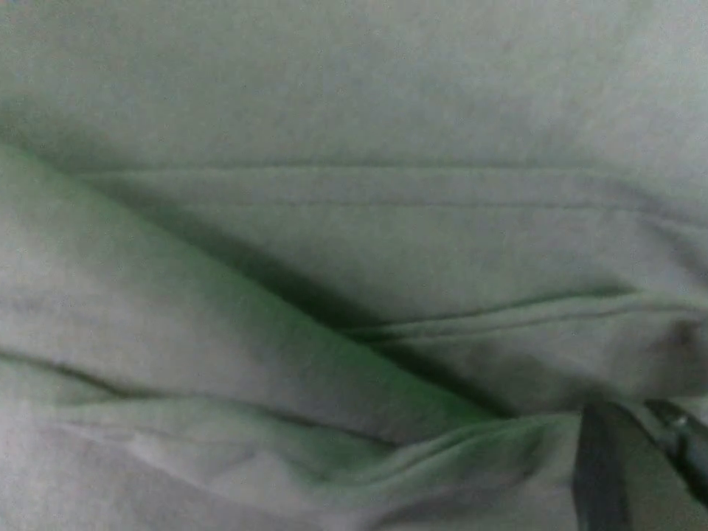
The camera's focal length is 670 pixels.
estimated depth of the washed-out cloth located at <341, 222> (centimeters):
14.0
pixel <71, 454> distance from viewpoint (centimeters):
14.4
estimated 3D distance, the washed-out cloth located at <341, 222> to pixel <124, 139> (centimeters):
4.8
distance camera to pixel <404, 276> (centimeters):
13.9
